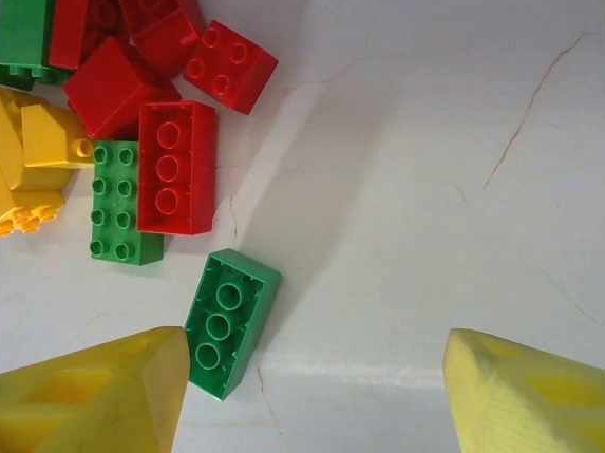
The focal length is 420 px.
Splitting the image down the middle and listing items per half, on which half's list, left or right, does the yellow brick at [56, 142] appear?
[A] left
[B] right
A
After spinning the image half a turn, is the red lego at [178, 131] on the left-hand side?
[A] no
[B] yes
A
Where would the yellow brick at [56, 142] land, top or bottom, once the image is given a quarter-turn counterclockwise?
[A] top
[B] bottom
B
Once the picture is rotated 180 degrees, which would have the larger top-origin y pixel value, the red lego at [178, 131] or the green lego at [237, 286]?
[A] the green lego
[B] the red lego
B
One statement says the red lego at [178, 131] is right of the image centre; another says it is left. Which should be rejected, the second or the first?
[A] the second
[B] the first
B
